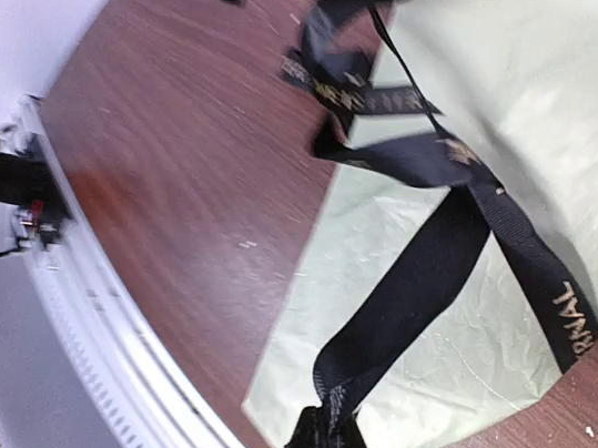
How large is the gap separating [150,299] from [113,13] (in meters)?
0.403

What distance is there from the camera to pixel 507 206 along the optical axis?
0.163m

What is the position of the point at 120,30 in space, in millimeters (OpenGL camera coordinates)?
(-238, 251, -411)

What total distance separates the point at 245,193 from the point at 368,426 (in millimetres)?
187

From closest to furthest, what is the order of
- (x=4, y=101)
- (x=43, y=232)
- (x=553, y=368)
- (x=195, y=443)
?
(x=553, y=368) < (x=195, y=443) < (x=43, y=232) < (x=4, y=101)

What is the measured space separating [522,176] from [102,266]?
369 mm

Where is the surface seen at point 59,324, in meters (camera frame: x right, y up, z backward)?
(-0.282, -0.117, -0.370)

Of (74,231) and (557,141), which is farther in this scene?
(74,231)

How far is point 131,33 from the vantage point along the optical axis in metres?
0.397

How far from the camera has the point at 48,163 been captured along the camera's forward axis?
0.422 metres

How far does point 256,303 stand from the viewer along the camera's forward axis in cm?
26.8

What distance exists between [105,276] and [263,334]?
0.189 meters

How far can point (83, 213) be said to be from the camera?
375mm

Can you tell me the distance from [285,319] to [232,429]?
0.431 feet

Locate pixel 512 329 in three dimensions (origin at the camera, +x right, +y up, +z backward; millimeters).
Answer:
(104, -53, -160)

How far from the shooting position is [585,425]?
163 mm

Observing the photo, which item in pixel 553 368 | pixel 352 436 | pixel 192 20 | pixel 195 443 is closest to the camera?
pixel 352 436

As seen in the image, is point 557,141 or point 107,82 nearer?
point 557,141

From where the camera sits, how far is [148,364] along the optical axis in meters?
0.305

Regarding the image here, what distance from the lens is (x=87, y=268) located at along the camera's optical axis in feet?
1.174

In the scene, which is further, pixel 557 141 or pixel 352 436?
pixel 557 141

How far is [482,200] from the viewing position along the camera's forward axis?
0.171 m

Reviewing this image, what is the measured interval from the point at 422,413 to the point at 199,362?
185mm
